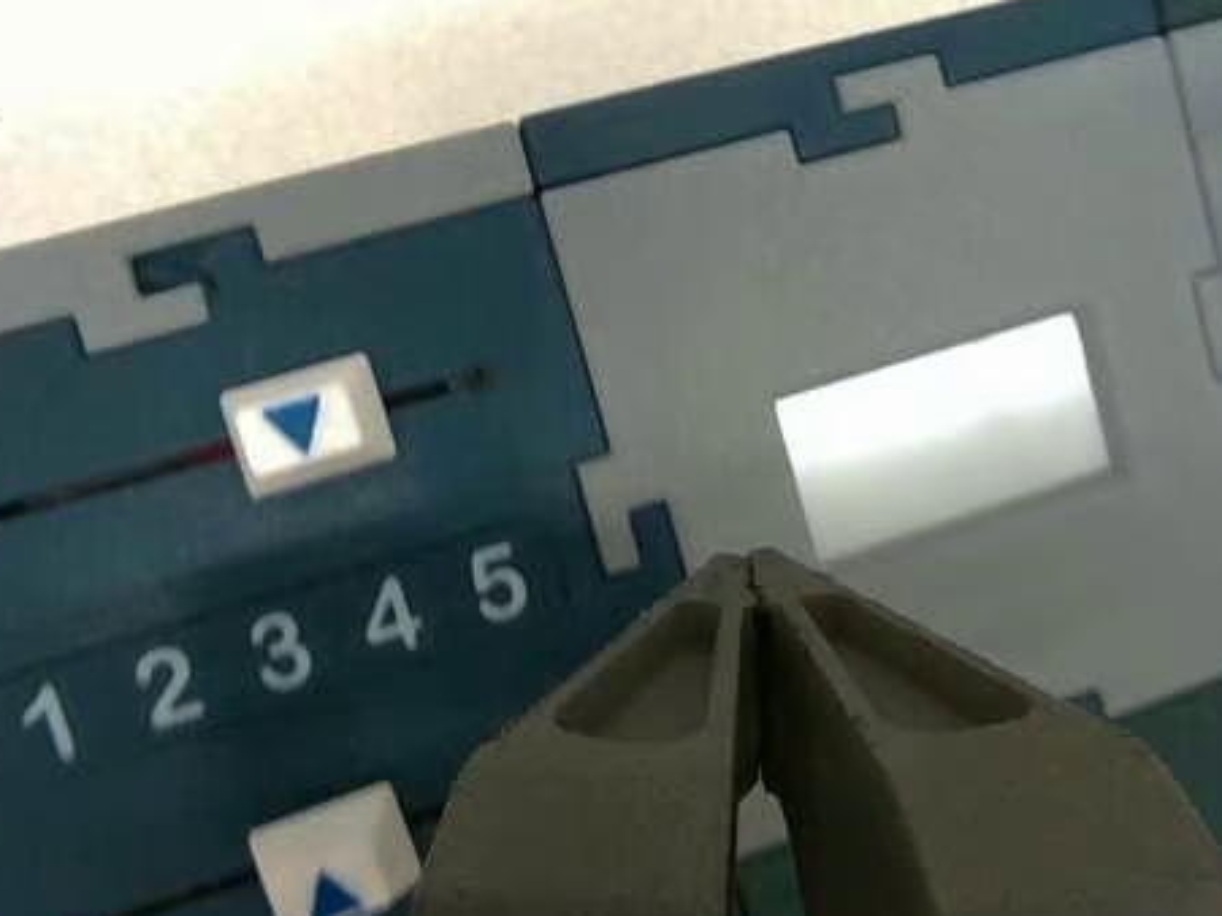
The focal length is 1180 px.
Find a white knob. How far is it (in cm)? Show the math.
Position in the image: (331, 857)
Endpoints: (264, 892), (411, 836)
Size in the image = √((411 − 264)² + (892 − 836)²) = 157 px
True size ≈ 1.9 cm
Depth = focal length × true size ÷ size in the image = 1180 × 1.9 ÷ 157 = 14.3 cm
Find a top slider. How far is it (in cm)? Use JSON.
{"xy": [310, 426], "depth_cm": 14.3}
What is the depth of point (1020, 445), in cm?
17.6
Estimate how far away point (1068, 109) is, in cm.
17.5
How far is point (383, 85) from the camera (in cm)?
23.9
